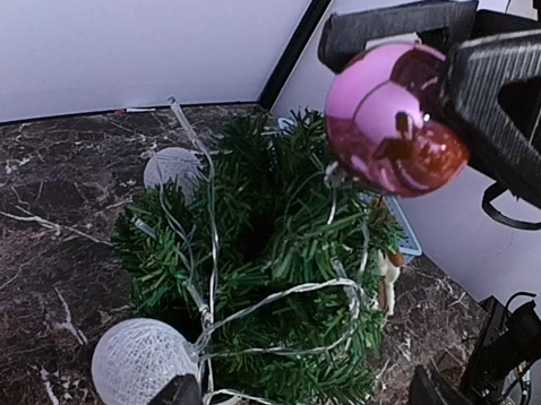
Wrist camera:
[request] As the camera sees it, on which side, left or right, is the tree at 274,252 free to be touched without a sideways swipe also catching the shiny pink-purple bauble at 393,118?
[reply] Left.
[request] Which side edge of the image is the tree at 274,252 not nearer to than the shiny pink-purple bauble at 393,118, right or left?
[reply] Right.
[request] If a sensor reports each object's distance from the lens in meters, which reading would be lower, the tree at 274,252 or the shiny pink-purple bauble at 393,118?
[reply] The shiny pink-purple bauble.
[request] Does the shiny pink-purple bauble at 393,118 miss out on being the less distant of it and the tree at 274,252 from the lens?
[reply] No.
